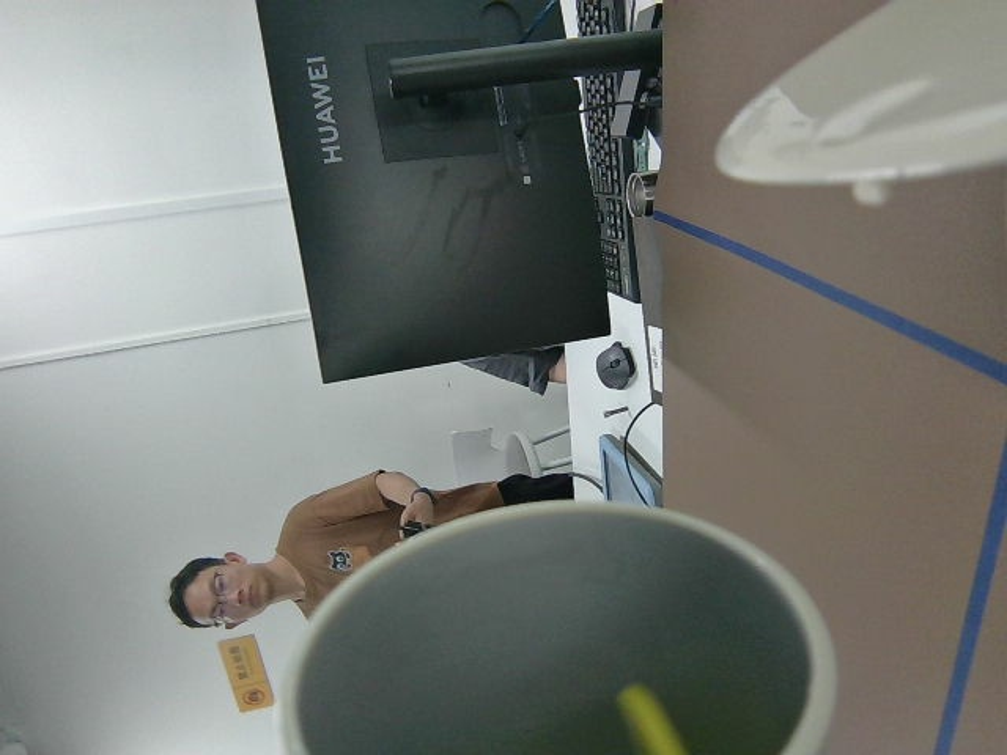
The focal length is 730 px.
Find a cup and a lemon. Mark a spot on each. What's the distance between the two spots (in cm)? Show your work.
Cup: at (551, 629), depth: about 17.5 cm
Lemon: at (650, 725), depth: about 17.5 cm
Gap across the image: about 3.3 cm
Depth gap = 17.5 - 17.5 = 0.0 cm
Total distance = sqrt(gap across the image^2 + depth gap^2) = sqrt(3.3^2 + 0.0^2) = 3.3 cm
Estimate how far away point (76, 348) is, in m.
2.454
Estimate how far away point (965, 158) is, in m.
0.352
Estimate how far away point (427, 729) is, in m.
0.165
